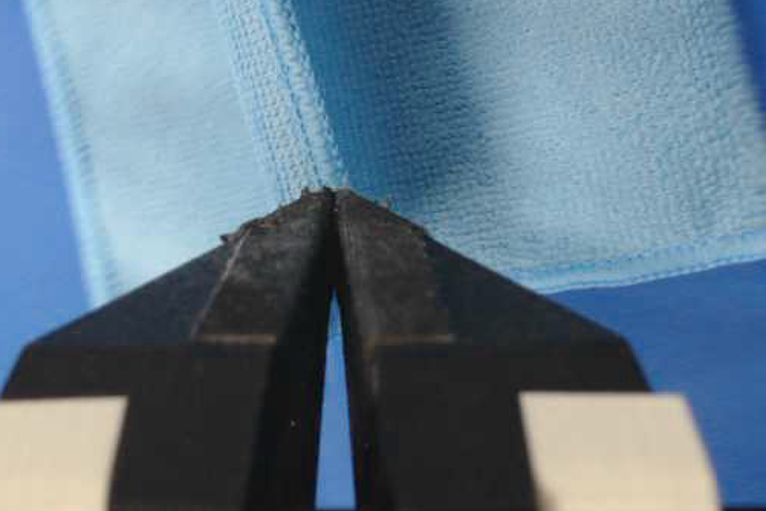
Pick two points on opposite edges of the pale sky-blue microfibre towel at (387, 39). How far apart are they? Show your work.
Real size ≈ 14.3 cm
Opposite edges: (38, 48), (735, 31)
Size in the image = sqrt((735 - 38)^2 + (48 - 31)^2) = 697 px
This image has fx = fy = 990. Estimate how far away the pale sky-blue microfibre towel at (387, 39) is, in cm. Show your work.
Depth = focal length * real size / size in the image = 990 * 14.3 / 697 = 20.3 cm
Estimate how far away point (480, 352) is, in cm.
8.2
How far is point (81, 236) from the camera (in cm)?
21.1
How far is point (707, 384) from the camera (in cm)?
19.5
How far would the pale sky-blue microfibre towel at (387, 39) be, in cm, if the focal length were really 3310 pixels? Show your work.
Depth = focal length * real size / size in the image = 3310 * 14.3 / 697 = 67.9 cm
